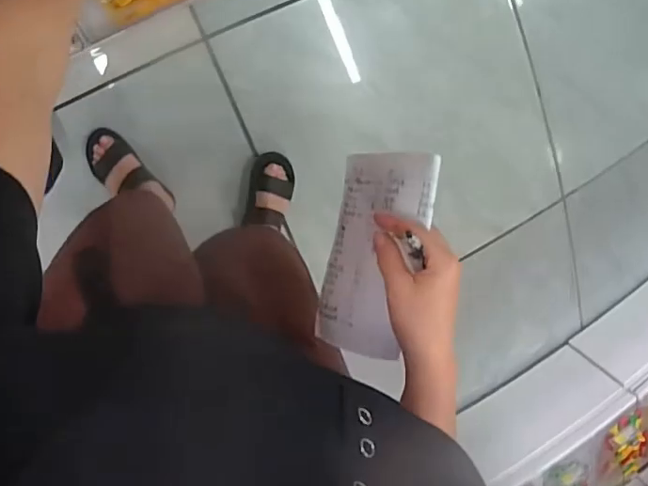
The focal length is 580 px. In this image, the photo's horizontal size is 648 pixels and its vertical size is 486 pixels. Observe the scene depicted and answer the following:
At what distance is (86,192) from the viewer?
111.1 centimetres

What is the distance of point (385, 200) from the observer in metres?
0.537

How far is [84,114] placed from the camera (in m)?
1.128

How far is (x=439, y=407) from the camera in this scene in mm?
479

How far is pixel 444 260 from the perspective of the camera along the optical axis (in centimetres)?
48.7

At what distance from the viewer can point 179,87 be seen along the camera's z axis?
117.5cm

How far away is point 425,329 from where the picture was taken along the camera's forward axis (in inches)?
18.85

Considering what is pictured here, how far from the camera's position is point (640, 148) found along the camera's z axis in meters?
1.497

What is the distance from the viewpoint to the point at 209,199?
1259 millimetres
